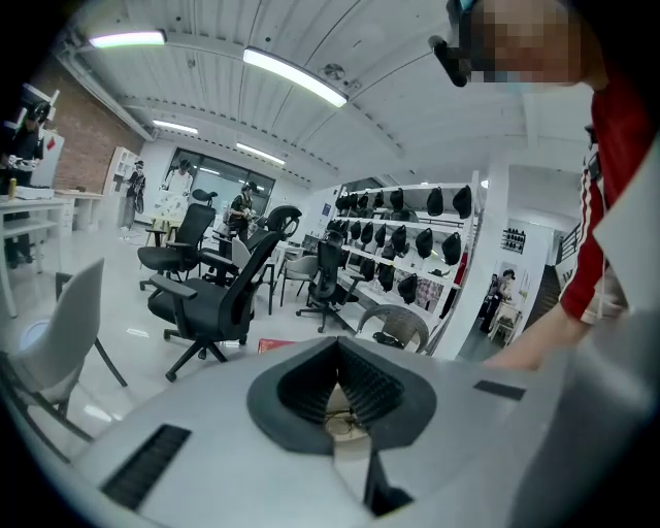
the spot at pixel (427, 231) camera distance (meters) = 1.224
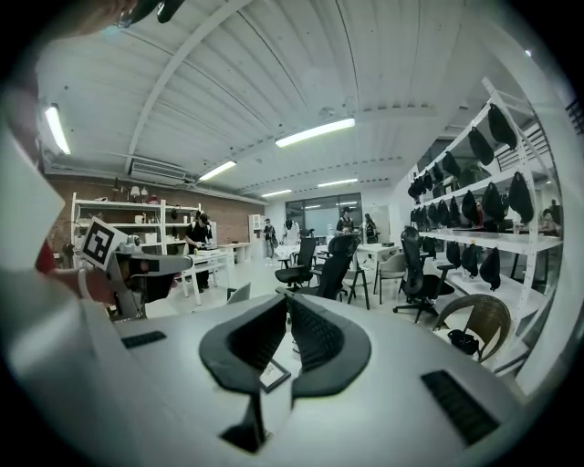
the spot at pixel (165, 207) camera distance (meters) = 2.493
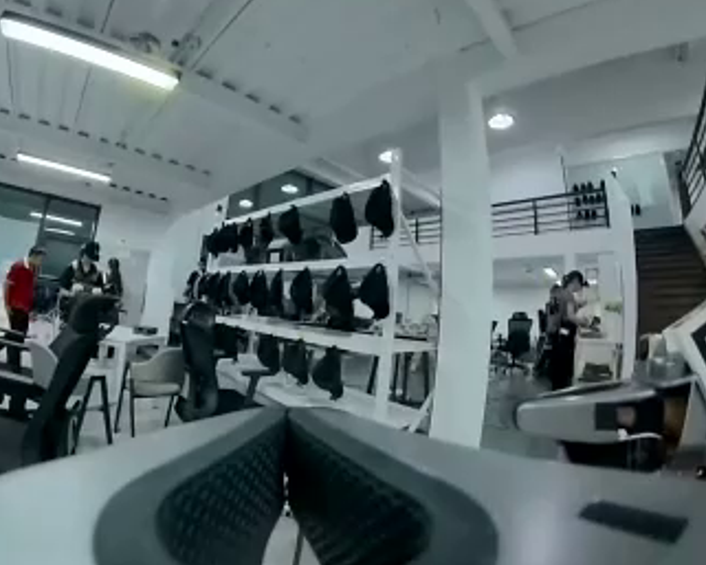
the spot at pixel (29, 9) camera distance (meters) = 1.066
